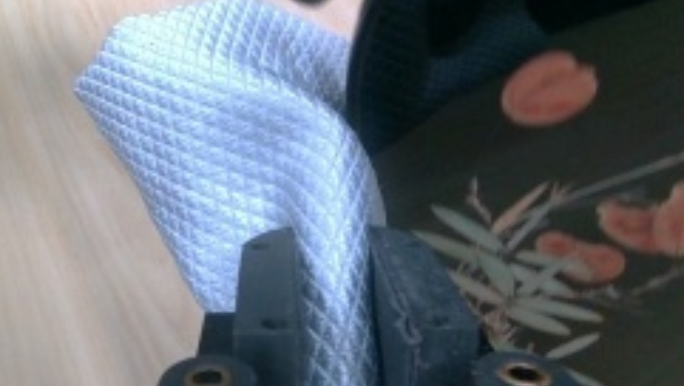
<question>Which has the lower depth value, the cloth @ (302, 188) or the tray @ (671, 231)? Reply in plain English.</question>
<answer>Comparing how far the cloth @ (302, 188) and the tray @ (671, 231) are from the camera, the nearer is the cloth.</answer>
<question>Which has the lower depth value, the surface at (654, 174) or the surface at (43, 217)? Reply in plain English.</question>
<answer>Comparing how far the surface at (654, 174) and the surface at (43, 217) are from the camera, the nearer is the surface at (654, 174).</answer>
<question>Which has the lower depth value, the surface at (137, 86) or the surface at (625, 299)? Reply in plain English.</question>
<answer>Comparing how far the surface at (137, 86) and the surface at (625, 299) are from the camera, the nearer is the surface at (137, 86).</answer>
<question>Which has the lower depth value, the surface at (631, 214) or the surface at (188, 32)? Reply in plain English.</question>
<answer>Comparing how far the surface at (631, 214) and the surface at (188, 32) are from the camera, the nearer is the surface at (188, 32).</answer>
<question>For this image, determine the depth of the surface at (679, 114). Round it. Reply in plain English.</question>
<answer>Relative to the camera, the surface at (679, 114) sits at a depth of 12 cm.</answer>
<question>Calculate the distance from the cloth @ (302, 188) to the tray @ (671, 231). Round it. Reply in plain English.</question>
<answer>The distance separating the cloth @ (302, 188) and the tray @ (671, 231) is roughly 8 cm.</answer>
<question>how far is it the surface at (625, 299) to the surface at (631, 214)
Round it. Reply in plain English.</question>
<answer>The distance of the surface at (625, 299) from the surface at (631, 214) is about 3 cm.</answer>
